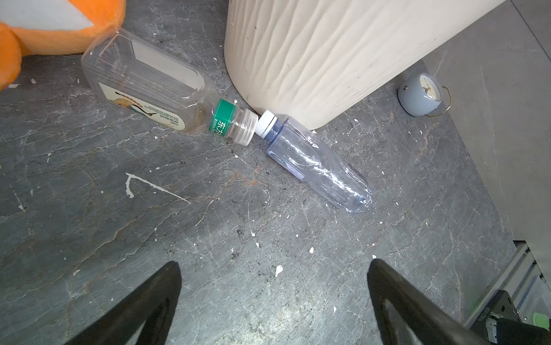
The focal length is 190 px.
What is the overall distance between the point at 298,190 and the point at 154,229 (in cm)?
17.7

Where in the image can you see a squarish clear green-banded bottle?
[143,80]

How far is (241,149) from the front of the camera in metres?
0.260

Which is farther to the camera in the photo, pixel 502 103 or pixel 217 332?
pixel 502 103

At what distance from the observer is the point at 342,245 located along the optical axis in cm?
27.9

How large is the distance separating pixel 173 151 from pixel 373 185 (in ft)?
1.044

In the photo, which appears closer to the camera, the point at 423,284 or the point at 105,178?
the point at 105,178

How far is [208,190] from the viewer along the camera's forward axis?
0.227 m

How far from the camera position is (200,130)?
8.93 inches

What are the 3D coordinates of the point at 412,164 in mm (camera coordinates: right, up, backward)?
(287, -3, -406)

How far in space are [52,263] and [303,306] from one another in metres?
0.245

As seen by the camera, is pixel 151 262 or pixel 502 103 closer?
pixel 151 262

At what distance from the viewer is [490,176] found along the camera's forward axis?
0.543 metres

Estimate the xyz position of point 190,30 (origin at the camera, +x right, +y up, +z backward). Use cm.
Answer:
(-12.6, 18.1, -28.2)

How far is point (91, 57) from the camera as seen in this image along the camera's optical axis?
0.542 ft

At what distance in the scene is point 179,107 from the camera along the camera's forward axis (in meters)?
0.191

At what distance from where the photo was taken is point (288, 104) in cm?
24.4

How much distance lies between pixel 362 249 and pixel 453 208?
29.0cm
